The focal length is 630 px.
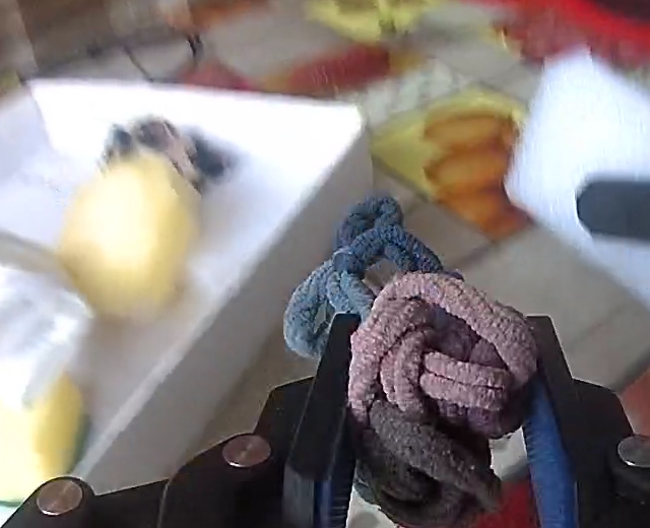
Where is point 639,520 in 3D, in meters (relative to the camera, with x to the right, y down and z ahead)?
(0.039, 0.035, 0.069)

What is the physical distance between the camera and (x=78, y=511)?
0.244ft

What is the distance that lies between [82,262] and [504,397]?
0.179 meters

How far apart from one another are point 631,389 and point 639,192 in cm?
6.8

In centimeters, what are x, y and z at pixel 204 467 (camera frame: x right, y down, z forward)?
(-1.7, 2.8, 8.1)

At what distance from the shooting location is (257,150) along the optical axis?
1.015 ft

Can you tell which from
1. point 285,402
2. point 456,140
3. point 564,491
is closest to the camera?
point 564,491

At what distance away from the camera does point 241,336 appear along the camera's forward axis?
0.675 feet

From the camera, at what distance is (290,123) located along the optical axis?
29.2 cm

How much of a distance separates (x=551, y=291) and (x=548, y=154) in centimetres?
6.0

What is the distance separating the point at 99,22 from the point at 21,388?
594 mm

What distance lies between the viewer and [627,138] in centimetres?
16.5

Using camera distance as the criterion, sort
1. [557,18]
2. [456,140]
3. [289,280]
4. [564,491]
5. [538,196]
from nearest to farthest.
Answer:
[564,491] < [538,196] < [289,280] < [456,140] < [557,18]

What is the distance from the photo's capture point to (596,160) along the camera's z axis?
0.172m

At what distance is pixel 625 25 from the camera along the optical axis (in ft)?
2.097

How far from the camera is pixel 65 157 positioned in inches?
14.39

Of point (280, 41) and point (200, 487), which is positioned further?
point (280, 41)

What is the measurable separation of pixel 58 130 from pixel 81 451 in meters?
0.257

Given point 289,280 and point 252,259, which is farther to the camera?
point 289,280

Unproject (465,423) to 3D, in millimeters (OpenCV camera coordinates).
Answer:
(21, 25, 91)

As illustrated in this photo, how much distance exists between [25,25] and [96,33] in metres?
0.086

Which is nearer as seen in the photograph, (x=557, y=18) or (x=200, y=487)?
(x=200, y=487)

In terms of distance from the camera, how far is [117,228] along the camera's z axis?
8.83 inches
